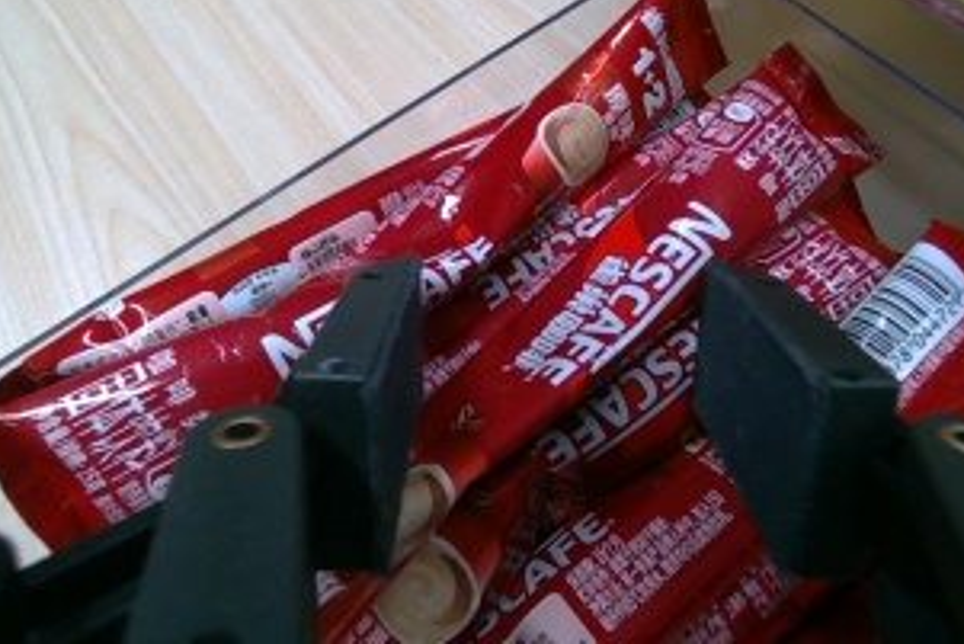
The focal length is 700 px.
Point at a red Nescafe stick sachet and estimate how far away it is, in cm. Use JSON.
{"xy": [75, 443], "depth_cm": 9.3}
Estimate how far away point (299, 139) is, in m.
0.221
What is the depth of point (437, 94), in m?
0.231
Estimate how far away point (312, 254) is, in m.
0.119
